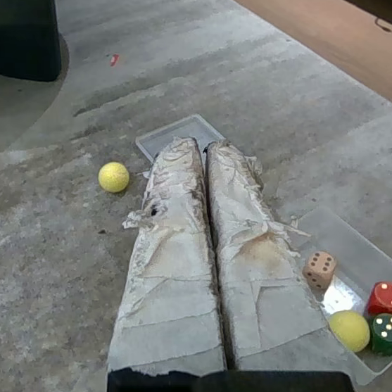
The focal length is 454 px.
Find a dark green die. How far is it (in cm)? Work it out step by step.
Position in the image: (388, 335)
Edges: (387, 314), (389, 356)
Span in the image = √((389 - 387)² + (356 - 314)²) = 42 px
True span ≈ 6.2 cm
Depth = focal length · true span / span in the image = 454 · 6.2 / 42 = 67.0 cm
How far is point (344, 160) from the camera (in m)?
1.009
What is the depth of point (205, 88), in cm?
123.8
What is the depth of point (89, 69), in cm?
135.5
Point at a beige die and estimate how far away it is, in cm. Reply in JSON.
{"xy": [319, 269], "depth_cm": 76.8}
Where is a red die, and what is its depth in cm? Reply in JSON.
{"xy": [386, 298], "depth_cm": 71.9}
